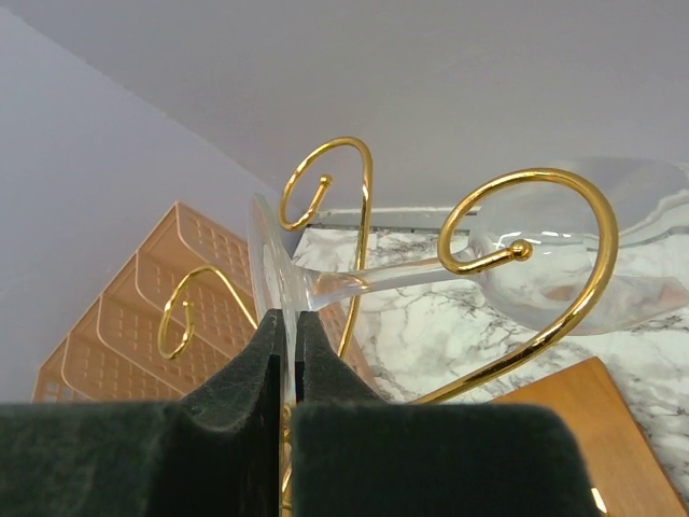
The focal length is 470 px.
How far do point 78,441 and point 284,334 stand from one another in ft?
0.294

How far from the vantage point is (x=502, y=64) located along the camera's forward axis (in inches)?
14.04

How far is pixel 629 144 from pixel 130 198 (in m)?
0.615

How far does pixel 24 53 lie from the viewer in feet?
1.878

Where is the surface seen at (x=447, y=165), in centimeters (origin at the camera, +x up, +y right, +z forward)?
(10.4, 11.3, 52.9)

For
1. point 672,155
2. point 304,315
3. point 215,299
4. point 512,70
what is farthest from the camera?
point 215,299

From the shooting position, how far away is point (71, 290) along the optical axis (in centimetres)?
62.6

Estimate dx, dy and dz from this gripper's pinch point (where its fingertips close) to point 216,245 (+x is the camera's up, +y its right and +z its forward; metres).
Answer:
(0.035, -0.130, 0.373)

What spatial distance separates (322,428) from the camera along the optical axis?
33mm

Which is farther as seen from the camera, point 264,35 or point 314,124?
point 314,124

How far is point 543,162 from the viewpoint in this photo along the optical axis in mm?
458

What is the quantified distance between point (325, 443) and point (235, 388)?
0.184 ft

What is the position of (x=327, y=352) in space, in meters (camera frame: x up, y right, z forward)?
(-0.021, -0.004, 0.105)

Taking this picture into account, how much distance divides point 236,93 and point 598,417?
0.494 meters

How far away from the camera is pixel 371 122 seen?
1.649ft

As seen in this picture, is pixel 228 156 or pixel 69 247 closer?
pixel 69 247

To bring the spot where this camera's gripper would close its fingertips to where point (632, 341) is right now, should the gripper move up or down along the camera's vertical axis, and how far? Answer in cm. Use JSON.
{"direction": "down", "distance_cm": 5.2}

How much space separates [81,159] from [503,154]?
1.789 ft

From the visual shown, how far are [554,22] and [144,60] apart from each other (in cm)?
46.4

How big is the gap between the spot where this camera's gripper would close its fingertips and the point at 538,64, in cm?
29.4

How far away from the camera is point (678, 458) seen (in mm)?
358

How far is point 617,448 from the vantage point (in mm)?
367

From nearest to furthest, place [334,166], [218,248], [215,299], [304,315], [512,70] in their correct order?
[304,315] < [512,70] < [218,248] < [215,299] < [334,166]

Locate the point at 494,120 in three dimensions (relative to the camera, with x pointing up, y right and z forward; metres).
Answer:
(0.123, 0.133, 0.424)

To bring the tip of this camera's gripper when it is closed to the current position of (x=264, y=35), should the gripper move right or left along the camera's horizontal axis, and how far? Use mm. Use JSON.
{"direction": "left", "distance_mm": 59}

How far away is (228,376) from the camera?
0.090 meters

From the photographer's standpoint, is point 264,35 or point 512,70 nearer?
point 512,70
